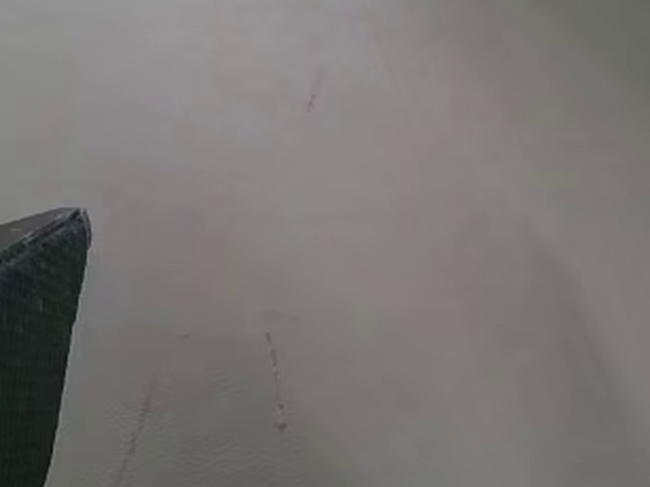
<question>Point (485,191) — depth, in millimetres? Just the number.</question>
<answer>130</answer>
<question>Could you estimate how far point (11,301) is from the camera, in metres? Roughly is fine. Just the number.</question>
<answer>0.08</answer>
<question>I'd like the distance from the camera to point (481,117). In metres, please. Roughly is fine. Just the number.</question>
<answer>0.14</answer>
